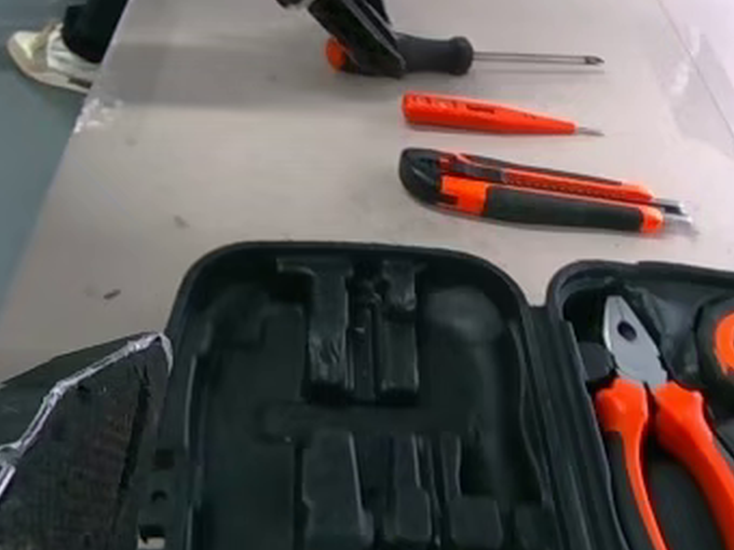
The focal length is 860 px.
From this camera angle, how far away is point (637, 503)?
11.28 inches

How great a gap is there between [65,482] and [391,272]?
0.289 metres

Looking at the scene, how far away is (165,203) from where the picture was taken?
0.408m

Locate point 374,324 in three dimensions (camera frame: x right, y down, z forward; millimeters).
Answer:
(3, 20, 348)

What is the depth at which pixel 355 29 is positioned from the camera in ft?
1.575

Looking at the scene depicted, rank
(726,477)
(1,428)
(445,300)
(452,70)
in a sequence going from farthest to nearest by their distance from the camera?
(452,70) → (445,300) → (726,477) → (1,428)

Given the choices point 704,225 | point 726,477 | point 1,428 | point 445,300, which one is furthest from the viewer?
point 704,225

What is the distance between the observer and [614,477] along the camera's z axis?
29.6cm

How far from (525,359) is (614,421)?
0.133 ft

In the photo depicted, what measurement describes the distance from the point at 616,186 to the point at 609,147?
0.048 meters

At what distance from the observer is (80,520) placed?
7.8 cm

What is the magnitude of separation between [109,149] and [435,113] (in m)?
0.172

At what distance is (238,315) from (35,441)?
0.274 meters

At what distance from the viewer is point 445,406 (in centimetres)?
32.1

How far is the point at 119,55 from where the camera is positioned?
1.627ft

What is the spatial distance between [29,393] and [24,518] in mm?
13

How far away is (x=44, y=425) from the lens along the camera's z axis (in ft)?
0.237

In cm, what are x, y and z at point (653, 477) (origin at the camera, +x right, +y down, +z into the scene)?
(10.3, 7.3, 30.5)

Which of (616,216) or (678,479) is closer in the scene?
(678,479)

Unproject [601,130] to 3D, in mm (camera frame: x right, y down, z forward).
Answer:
(136, -84, 488)

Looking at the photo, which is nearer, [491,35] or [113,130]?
[113,130]

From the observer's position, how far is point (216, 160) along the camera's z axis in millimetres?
435

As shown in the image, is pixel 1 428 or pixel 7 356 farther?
pixel 7 356
